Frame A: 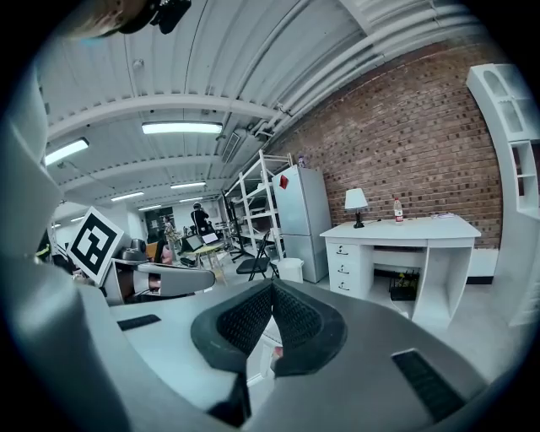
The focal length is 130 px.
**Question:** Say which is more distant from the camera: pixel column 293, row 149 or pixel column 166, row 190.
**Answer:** Looks like pixel column 166, row 190.

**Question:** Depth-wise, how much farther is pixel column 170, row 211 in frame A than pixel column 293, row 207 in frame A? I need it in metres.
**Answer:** 2.72 metres, approximately.

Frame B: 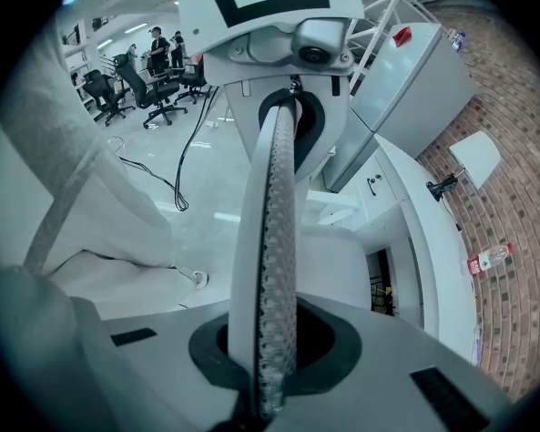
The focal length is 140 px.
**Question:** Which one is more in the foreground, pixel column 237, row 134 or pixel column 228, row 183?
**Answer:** Pixel column 228, row 183, it seems.

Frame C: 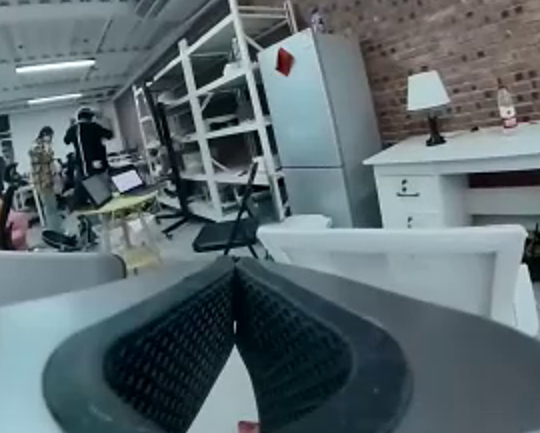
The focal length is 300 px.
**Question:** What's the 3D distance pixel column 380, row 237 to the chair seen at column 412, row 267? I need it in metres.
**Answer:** roughly 0.08 metres

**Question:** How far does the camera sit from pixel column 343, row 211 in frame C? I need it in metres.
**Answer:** Around 1.87 metres.

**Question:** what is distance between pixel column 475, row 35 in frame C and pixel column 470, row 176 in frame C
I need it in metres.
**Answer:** I'd say 0.80 metres.

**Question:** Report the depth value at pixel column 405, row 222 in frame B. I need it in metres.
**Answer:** About 0.50 metres.

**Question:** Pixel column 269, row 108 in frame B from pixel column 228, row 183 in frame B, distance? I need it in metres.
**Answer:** approx 1.06 metres

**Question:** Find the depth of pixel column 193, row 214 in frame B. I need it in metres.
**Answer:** Maybe 0.91 metres.

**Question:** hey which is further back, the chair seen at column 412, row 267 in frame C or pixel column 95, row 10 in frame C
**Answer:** Pixel column 95, row 10 in frame C is the more distant one.

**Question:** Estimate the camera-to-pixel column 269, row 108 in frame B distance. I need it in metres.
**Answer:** Depth: 0.09 metres.

